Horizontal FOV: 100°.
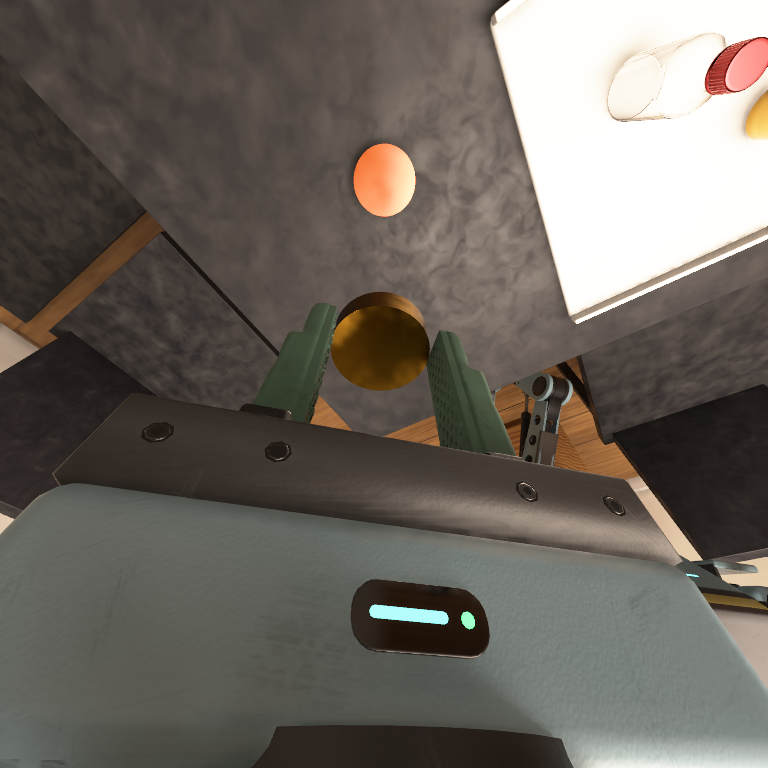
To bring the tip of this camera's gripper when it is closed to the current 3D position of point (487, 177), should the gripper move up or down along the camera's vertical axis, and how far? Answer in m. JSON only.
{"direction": "up", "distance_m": 0.241}

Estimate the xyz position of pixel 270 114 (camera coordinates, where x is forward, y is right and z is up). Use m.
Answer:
(0.371, -0.132, 0.313)

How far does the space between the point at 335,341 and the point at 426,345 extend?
4.3 centimetres

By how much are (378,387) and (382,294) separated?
0.156 ft

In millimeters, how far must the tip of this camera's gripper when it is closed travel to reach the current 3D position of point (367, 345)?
9

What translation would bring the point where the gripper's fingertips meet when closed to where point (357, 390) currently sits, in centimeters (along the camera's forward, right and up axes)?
(46.9, -5.2, -3.5)

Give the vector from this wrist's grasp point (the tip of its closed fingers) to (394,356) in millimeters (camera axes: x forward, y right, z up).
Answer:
(6, 5, -9)

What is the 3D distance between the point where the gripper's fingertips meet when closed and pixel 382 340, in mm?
2

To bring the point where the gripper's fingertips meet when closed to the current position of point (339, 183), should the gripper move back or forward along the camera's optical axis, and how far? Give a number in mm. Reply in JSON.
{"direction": "forward", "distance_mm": 261}

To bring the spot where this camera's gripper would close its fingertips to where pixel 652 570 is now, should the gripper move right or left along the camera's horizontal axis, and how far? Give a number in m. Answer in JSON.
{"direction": "right", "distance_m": 0.049}

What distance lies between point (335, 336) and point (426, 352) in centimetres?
4.4

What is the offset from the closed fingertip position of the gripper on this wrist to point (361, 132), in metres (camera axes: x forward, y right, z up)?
(0.229, -0.027, 0.277)

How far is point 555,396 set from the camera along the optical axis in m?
1.01

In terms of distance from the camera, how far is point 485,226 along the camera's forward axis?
442 millimetres

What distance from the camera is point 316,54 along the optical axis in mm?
341

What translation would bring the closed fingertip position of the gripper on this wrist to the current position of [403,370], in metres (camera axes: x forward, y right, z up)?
(0.011, 0.010, -0.016)

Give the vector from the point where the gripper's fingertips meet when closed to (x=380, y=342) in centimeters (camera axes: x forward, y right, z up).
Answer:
(0.1, -0.2, -0.3)

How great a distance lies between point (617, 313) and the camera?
0.52 metres

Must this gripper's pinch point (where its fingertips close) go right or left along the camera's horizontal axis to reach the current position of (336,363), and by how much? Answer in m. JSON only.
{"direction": "left", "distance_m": 0.024}

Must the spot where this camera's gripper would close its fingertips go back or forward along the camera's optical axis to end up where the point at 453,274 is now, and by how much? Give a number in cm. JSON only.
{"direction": "forward", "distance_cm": 33.1}
